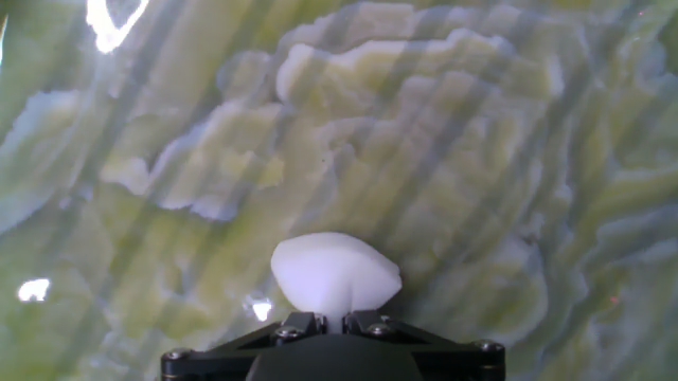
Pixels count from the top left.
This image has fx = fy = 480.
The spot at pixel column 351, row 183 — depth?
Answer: Approx. 24.5 centimeters
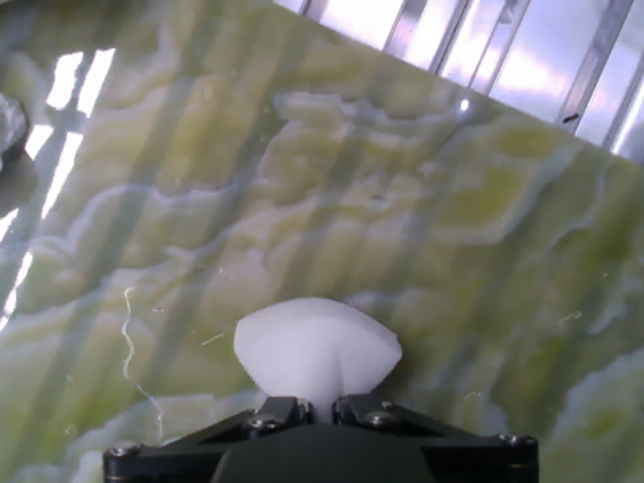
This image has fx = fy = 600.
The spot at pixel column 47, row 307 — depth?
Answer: Approx. 27.6 centimeters
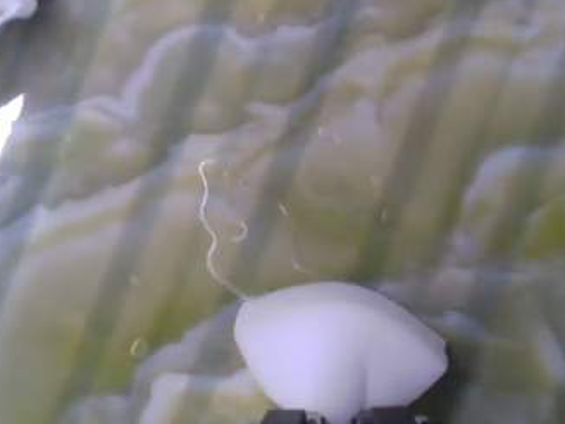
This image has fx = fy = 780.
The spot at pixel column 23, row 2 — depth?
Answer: Approx. 26.5 centimeters
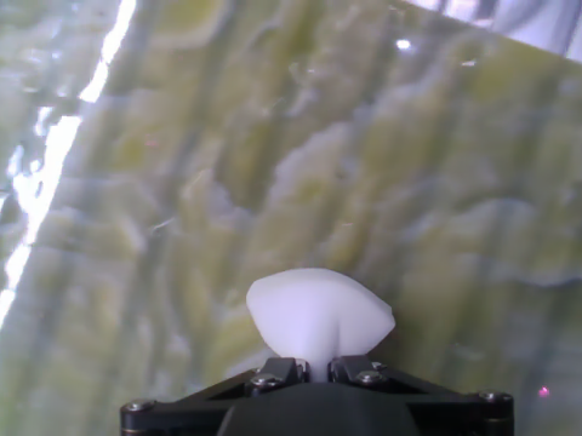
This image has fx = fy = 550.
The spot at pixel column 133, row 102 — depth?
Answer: Approx. 28.5 centimeters
